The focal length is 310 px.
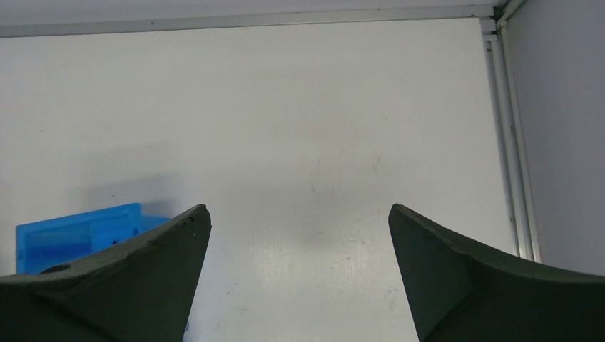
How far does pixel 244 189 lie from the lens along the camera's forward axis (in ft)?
1.57

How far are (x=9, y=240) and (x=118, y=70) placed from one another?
31.7 cm

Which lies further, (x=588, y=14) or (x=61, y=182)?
(x=61, y=182)

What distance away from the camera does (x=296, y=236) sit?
463 millimetres

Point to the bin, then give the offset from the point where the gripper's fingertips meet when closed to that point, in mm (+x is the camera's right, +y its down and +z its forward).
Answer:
(74, 235), offset (-306, 67, 260)

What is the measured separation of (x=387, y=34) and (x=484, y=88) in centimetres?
18.3

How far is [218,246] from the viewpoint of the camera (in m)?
0.46

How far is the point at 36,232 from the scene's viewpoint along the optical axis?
0.37 meters

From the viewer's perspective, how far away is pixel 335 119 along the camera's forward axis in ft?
1.62

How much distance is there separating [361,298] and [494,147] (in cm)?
31.3

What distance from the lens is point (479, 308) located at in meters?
0.07

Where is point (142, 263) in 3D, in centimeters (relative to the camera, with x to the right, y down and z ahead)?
(-4.5, 2.5, 8.6)

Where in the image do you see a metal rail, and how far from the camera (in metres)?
(509, 142), 0.493 metres

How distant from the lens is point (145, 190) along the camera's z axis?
0.48 meters

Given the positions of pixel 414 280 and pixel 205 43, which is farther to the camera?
pixel 205 43

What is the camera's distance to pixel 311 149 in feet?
1.60

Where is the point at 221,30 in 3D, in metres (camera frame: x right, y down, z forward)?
(-0.141, -0.247, 0.531)

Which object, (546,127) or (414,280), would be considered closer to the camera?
(414,280)

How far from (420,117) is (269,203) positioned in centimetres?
27.6
